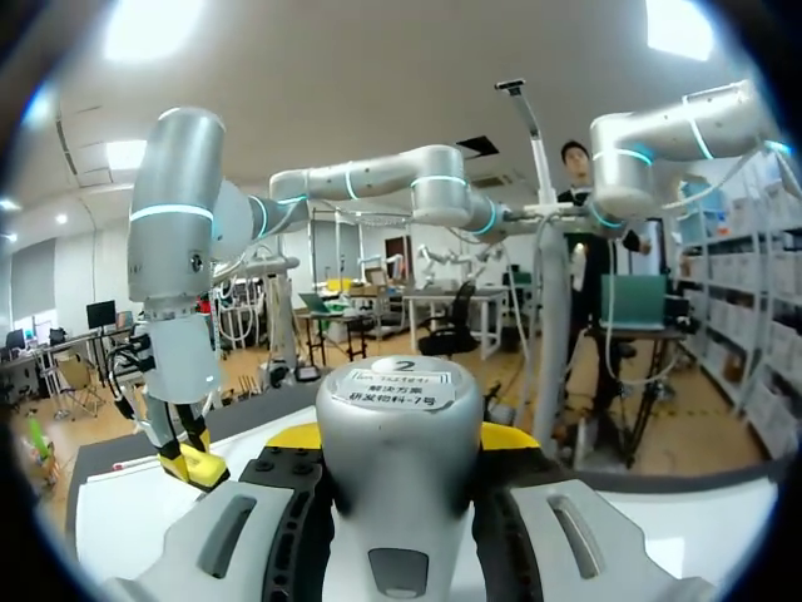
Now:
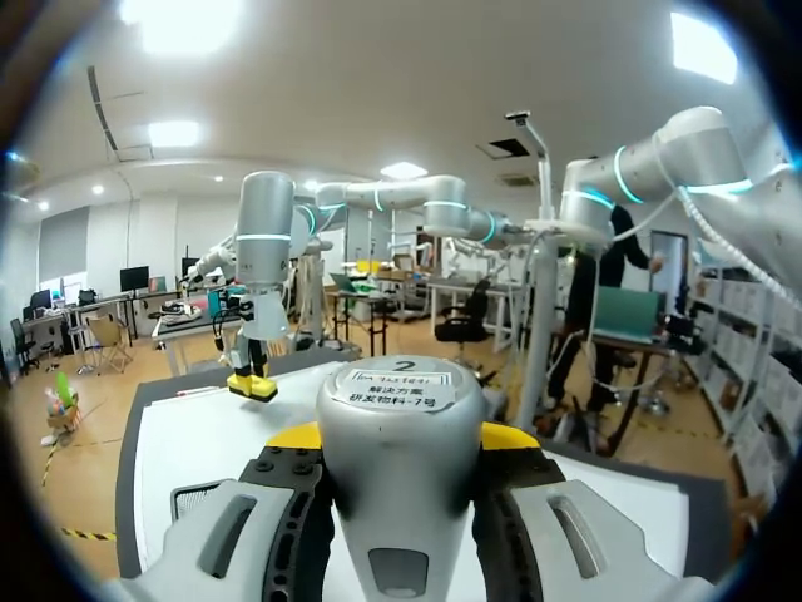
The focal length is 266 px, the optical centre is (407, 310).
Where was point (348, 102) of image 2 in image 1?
[309, 107]
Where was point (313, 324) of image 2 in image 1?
[286, 351]
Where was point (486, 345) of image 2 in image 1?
[475, 354]
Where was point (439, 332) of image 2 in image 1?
[423, 346]
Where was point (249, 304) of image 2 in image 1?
[144, 339]
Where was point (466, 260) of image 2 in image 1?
[441, 268]
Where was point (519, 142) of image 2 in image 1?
[489, 137]
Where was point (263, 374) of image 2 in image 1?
[204, 446]
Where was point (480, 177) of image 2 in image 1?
hidden
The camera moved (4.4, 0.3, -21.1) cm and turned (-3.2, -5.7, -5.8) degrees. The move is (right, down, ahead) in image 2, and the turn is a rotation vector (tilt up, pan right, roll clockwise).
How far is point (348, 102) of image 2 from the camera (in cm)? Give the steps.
In image 1: (309, 107)
Lens distortion: too large to triangulate
Depth ~ 195.1 cm
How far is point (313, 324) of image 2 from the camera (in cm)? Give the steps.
In image 1: (286, 351)
Lens distortion: too large to triangulate
Depth ~ 232.7 cm
